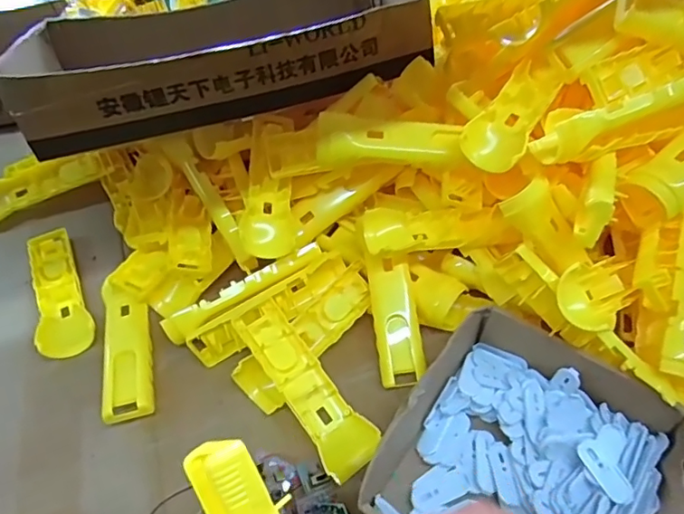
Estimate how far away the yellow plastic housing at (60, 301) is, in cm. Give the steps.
Edge pixels: (56, 229), (66, 358)
True size ~ 13.5 cm
Apparent size = sqrt((66 - 56)**2 + (358 - 229)**2) = 129 px
Focal length ~ 520 px
Depth = focal length * true size / apparent size = 520 * 13.5 / 129 = 54.4 cm
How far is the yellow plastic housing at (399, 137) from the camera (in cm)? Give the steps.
Edge pixels: (317, 139), (459, 142)
True size ~ 12.9 cm
Apparent size = sqrt((459 - 317)**2 + (142 - 139)**2) = 142 px
Depth = focal length * true size / apparent size = 520 * 12.9 / 142 = 47.2 cm
